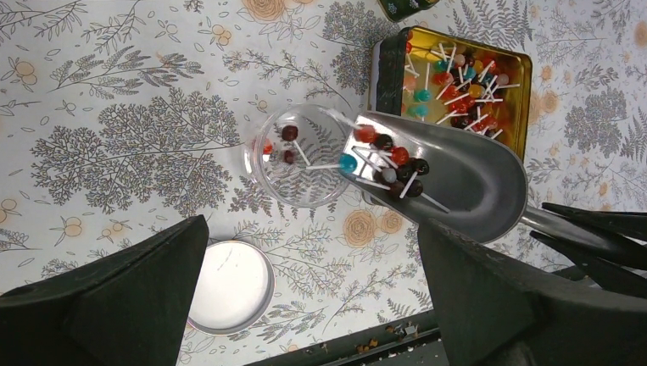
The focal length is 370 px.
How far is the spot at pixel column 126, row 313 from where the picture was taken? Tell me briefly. About 9 centimetres.
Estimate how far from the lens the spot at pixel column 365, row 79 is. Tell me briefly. 37 centimetres or so.
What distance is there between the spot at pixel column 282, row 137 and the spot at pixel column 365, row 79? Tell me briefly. Looks like 11 centimetres.
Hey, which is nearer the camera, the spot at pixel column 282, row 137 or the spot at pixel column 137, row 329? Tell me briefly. The spot at pixel column 137, row 329 is closer to the camera.
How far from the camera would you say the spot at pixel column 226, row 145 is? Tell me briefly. Close to 32 centimetres.
